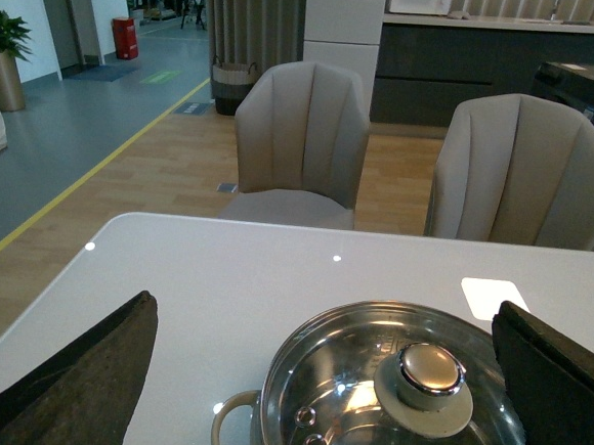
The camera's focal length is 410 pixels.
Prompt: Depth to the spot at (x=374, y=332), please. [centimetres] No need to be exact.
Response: 39 cm

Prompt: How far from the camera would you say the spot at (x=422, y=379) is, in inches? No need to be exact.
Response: 11 in

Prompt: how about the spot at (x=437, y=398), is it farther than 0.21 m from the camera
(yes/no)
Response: yes

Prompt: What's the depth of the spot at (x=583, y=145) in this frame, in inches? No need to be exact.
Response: 42 in

